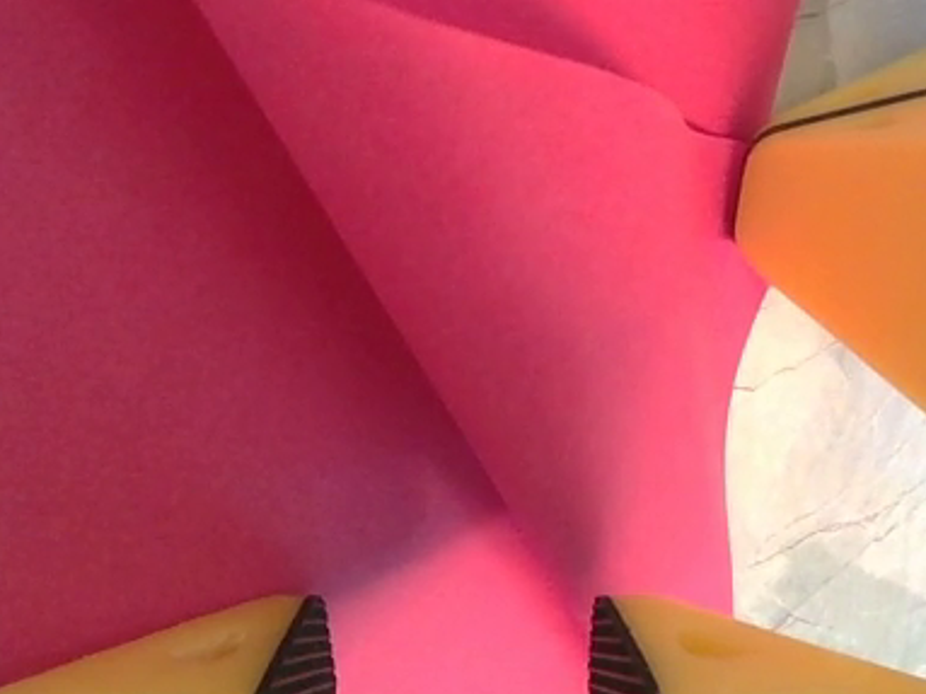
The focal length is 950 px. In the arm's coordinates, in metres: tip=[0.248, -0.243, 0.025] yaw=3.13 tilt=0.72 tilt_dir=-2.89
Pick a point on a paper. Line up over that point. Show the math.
Paper: at (346, 73)
Going straight down, the gripper lands at: (399, 600)
Gap right in the picture ~ -0.006 m
Gap up in the picture ~ 0.055 m
Picture right, in the arm's axes = (cos(yaw), sin(yaw)) = (cos(3.13), sin(3.13)) = (-1.000, 0.012)
Picture up, in the arm's axes = (-sin(yaw), cos(yaw)) = (-0.012, -1.000)
Move = gap right * picture right + gap up * picture up = -0.006 * (-1.000, 0.012) + 0.055 * (-0.012, -1.000) = (0.005, -0.055) m
Goal = tip + move = (0.248, -0.243) + (0.005, -0.055) = (0.253, -0.298) m
Distance to move = sqrt(0.005**2 + (-0.055)**2) = 0.055 m
Lined up before the move (within 0.02 m)? 0.055 >= 0.02, so no
